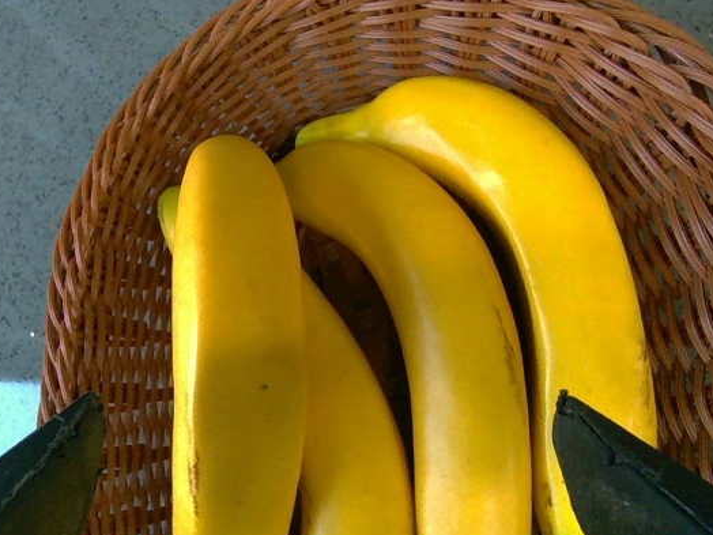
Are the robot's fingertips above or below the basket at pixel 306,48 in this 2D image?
Below.

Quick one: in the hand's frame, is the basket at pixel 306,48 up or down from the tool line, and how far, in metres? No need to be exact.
0.05 metres up.

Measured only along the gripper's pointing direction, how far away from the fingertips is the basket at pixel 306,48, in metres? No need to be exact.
Roughly 0.16 metres.

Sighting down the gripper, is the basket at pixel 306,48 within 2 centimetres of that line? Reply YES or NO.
NO

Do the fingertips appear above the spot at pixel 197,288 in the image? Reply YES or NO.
NO.

